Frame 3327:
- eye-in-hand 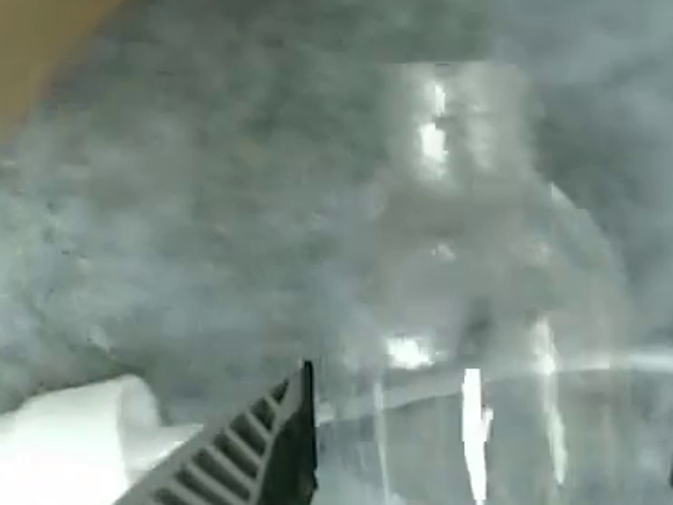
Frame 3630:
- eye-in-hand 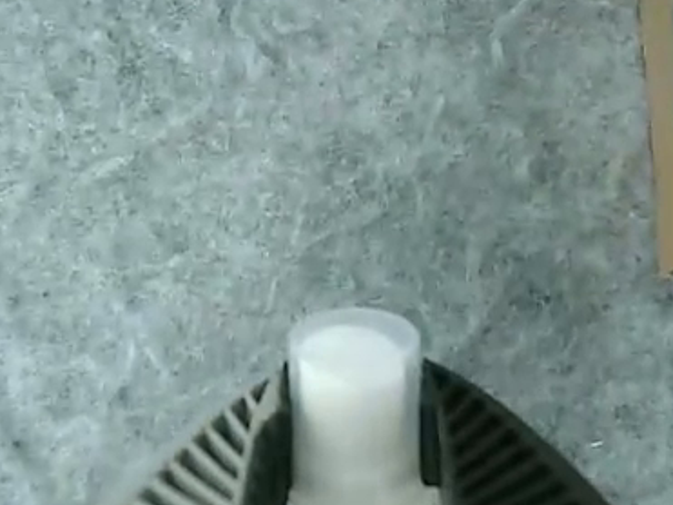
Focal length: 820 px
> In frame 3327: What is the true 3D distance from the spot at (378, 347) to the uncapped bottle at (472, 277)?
0.020 metres.
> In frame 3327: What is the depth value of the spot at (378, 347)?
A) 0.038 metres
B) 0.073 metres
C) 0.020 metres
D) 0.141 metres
D
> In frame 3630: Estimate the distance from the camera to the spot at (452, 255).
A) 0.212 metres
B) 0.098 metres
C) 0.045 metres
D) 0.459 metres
A
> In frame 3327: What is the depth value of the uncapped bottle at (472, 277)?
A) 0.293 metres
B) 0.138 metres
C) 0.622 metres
B
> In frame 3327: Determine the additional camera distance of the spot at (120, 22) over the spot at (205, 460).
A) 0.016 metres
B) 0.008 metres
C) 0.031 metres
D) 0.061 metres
C
